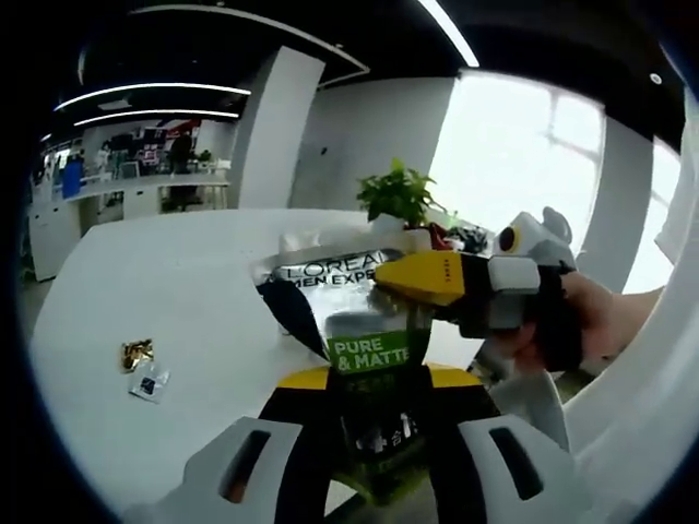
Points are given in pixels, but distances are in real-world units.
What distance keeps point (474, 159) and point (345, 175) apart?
1.63m

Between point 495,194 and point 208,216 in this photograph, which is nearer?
point 208,216

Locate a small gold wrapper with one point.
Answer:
[135, 352]

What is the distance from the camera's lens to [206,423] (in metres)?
0.17

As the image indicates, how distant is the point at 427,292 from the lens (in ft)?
0.40

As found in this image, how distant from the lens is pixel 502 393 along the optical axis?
20.4 centimetres

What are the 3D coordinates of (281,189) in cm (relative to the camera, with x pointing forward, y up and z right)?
(268.1, 101.8, -117.7)

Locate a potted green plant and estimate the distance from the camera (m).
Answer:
(399, 197), 0.896 m

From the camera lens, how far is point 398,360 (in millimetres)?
109

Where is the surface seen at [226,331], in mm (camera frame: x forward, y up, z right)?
(314, -103, -240)

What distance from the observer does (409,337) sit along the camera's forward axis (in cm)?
11.5

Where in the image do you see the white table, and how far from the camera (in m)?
[197,295], 0.361 m

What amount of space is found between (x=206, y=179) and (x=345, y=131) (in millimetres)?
1885

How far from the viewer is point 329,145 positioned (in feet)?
9.52

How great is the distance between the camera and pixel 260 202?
255.5 centimetres

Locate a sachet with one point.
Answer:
(149, 383)

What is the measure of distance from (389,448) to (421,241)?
0.12 meters

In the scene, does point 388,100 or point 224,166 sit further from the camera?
point 224,166

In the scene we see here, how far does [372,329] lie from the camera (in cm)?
11.4

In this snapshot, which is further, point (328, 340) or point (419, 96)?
point (419, 96)

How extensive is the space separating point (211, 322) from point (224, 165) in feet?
15.41
